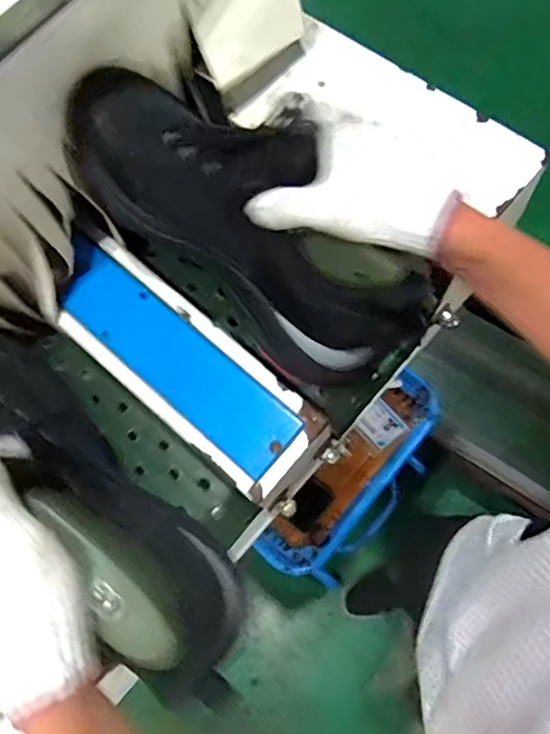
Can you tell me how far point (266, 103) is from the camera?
0.559 metres

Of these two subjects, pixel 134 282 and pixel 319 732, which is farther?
pixel 319 732

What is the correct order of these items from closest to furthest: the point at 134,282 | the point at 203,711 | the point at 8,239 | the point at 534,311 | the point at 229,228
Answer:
the point at 534,311 → the point at 229,228 → the point at 8,239 → the point at 134,282 → the point at 203,711

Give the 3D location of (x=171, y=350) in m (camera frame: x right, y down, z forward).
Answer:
(-0.101, -0.016, 0.547)

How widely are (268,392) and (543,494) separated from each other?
857 mm

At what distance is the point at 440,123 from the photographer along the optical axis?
0.527m

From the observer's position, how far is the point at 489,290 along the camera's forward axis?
1.299ft

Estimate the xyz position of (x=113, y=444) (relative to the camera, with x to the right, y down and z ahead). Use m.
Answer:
(-0.164, 0.079, 0.566)

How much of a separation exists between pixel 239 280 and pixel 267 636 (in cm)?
109.3

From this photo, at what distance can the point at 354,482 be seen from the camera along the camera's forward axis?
85.4 centimetres

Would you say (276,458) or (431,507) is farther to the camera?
(431,507)

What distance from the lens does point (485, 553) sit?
0.556 meters

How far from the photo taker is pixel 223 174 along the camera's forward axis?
1.411 feet

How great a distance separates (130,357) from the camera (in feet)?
1.798

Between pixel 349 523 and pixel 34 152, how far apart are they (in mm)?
640

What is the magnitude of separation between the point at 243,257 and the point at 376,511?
0.976 meters

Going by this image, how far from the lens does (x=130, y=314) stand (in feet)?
1.841

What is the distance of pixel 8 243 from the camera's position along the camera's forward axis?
0.503 m

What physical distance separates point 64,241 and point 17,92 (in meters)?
0.131

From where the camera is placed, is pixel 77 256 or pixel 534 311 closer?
pixel 534 311

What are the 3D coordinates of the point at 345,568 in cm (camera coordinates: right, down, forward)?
(16.7, 47.6, 132.1)

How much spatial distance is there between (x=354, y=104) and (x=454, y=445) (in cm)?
82.2

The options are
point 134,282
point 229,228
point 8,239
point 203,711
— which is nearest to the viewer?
point 229,228
